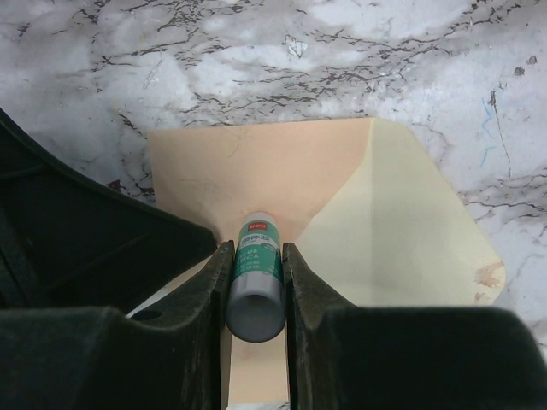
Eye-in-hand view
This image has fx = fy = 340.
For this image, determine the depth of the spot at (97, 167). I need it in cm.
17.4 centimeters
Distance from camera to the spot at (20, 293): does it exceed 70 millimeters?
yes
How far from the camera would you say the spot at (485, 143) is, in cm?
16.6 centimeters
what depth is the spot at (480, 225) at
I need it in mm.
174 millimeters
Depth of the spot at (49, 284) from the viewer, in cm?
11.6 centimeters
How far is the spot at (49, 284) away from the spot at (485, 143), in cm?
19.9 centimeters
